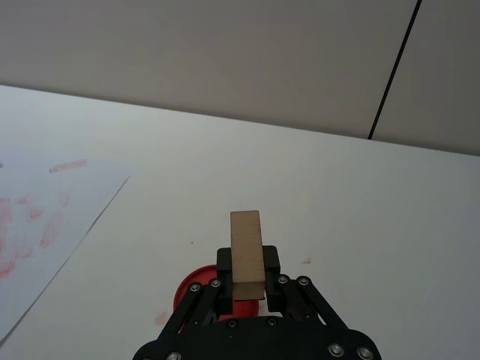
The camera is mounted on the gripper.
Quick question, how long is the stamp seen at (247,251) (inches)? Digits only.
2.0
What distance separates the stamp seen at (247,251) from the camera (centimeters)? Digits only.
16.3
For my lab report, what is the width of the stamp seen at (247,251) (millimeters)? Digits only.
17
